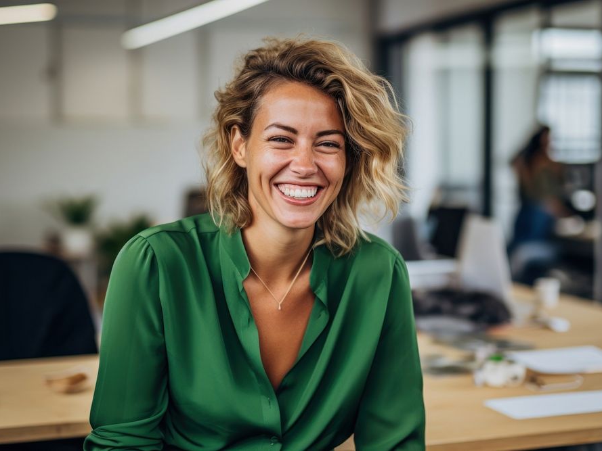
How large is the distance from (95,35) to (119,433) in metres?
5.87

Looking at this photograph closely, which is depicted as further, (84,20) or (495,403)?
(84,20)

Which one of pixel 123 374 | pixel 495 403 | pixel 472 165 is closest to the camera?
pixel 123 374

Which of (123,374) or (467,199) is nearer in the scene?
(123,374)

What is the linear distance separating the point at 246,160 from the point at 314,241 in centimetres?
25

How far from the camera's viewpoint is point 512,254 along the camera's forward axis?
18.1 ft

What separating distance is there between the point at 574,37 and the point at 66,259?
13.5 feet

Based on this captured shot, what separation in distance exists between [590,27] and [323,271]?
373cm

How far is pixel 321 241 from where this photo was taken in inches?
70.5

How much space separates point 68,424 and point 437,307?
1518 millimetres

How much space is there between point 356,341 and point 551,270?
3.84 metres

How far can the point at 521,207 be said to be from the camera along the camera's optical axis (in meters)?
5.44

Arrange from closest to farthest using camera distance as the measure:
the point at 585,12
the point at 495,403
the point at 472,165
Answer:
the point at 495,403, the point at 585,12, the point at 472,165

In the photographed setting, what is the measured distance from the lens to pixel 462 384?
7.01 ft

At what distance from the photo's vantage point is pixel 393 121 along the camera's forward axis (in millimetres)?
1725

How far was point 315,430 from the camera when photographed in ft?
5.42

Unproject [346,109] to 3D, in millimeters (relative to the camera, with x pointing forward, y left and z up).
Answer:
(1669, -95, 245)

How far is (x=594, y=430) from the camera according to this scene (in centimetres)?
179

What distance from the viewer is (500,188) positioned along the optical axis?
5.87m

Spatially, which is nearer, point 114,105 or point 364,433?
point 364,433

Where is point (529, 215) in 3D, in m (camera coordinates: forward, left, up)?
(5.33, -1.54, 0.07)

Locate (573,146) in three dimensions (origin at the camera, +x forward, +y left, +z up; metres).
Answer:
(4.95, -1.71, 0.50)

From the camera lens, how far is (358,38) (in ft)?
25.5
